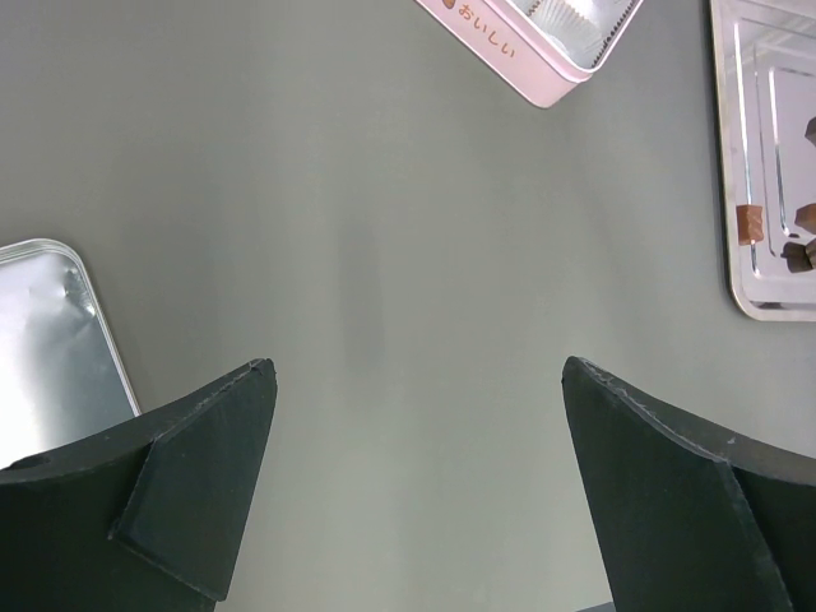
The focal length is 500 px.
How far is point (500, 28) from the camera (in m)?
0.36
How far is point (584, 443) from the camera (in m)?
0.13
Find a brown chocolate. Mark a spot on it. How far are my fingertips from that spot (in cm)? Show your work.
Where the fingertips would meet: at (417, 371), depth: about 14.9 cm
Brown chocolate: at (749, 216), depth: about 45.6 cm
Forward = object depth - fingertip depth = 45.6 - 14.9 = 30.7 cm
Right of the fingertips: about 30.8 cm
Down from the fingertips: about -10.3 cm
Distance = sqrt(forward^2 + right^2 + down^2) = sqrt(30.7^2 + 30.8^2 + (-10.3)^2) = 44.7 cm
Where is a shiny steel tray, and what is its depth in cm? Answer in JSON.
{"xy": [64, 381], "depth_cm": 28.5}
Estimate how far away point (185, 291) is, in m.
0.31
